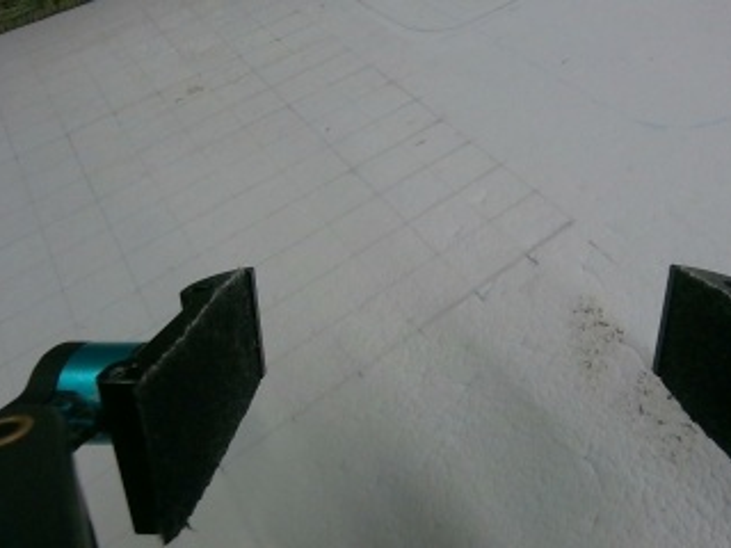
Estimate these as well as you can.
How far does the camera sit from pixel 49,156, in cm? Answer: roughly 24.6 centimetres
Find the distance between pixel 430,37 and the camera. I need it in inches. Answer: roughly 10.2 inches
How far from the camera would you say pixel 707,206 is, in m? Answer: roughly 0.170 metres
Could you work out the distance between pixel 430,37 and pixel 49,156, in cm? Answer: roughly 19.7 centimetres
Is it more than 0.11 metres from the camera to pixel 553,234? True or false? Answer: true
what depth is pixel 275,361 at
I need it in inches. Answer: roughly 6.4 inches
